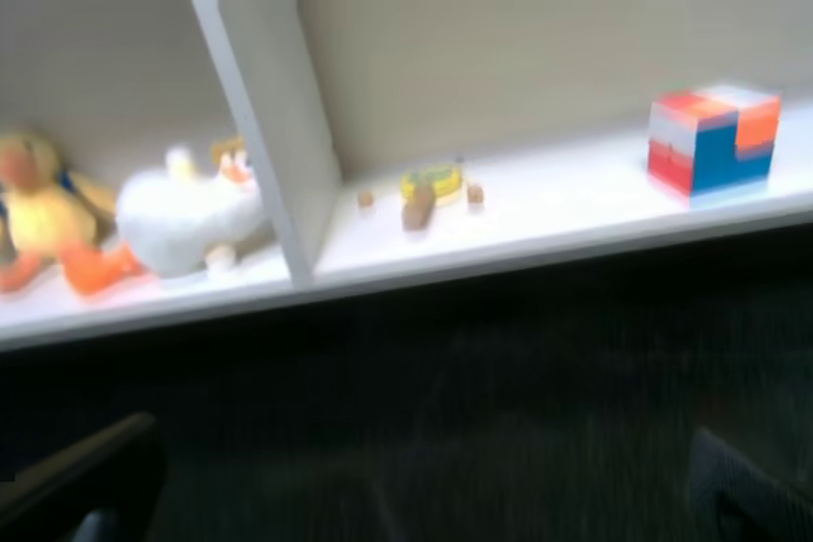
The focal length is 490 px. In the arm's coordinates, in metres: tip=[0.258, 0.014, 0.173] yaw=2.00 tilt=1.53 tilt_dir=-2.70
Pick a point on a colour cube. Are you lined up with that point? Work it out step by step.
Colour cube: at (712, 128)
Spot straight below the gripper: below the image
Error right in the image ≈ 0.174 m
Error up in the image ≈ 0.223 m
Image right, in the arm's axes = (cos(yaw), sin(yaw)) = (cos(2.00), sin(2.00)) = (-0.416, 0.909)
Image up, in the arm's axes = (-sin(yaw), cos(yaw)) = (-0.909, -0.416)
Move = error right * image right + error up * image up = 0.174 * (-0.416, 0.909) + 0.223 * (-0.909, -0.416) = (-0.275, 0.065) m
New position = tip + move = (0.258, 0.014) + (-0.275, 0.065) = (-0.017, 0.079) m
Distance to move = sqrt((-0.275)^2 + 0.065^2) = 0.283 m
Lined up (within 0.02 m)? 0.283 >= 0.02, so no
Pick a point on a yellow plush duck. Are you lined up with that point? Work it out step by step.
Yellow plush duck: at (47, 204)
Spot straight below the gripper: below the image
Error right in the image ≈ -0.317 m
Error up in the image ≈ 0.312 m
Image right, in the arm's axes = (cos(yaw), sin(yaw)) = (cos(2.00), sin(2.00)) = (-0.416, 0.909)
Image up, in the arm's axes = (-sin(yaw), cos(yaw)) = (-0.909, -0.416)
Move = error right * image right + error up * image up = -0.317 * (-0.416, 0.909) + 0.312 * (-0.909, -0.416) = (-0.152, -0.418) m
New position = tip + move = (0.258, 0.014) + (-0.152, -0.418) = (0.106, -0.404) m
Distance to move = sqrt((-0.152)^2 + (-0.418)^2) = 0.445 m
Lined up (within 0.02 m)? 0.445 >= 0.02, so no
